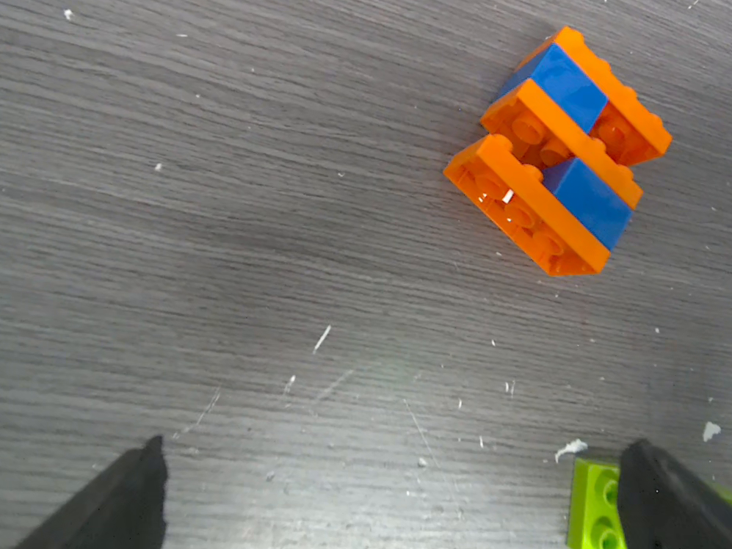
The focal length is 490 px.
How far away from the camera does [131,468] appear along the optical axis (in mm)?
94

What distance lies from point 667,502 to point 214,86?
0.170 metres

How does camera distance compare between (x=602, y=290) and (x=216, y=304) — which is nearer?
(x=216, y=304)

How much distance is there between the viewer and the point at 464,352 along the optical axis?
199 mm

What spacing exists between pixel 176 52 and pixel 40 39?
0.140 feet

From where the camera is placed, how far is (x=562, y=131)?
0.589 ft

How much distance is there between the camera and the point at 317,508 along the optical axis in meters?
0.181

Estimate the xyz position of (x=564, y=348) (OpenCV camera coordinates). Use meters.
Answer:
(0.084, 0.028, 0.212)

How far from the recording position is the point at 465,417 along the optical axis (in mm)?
198

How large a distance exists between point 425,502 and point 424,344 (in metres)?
0.053

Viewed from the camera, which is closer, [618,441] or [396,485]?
[396,485]

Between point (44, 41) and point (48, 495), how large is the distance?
5.30 inches

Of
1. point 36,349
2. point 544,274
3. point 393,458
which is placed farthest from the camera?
point 544,274

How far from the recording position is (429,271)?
0.642 ft

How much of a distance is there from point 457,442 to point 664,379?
10.4 cm

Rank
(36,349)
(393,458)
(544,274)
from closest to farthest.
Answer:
(36,349) → (393,458) → (544,274)

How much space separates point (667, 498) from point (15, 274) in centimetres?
17.8

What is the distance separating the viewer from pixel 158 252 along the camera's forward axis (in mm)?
169

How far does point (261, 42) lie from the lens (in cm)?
18.0

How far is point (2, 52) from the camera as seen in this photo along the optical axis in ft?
0.513

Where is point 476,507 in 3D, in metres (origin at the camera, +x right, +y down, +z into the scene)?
(0.042, 0.081, 0.198)

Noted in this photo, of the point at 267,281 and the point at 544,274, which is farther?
the point at 544,274

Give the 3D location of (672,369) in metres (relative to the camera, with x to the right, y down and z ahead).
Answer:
(0.140, 0.039, 0.227)
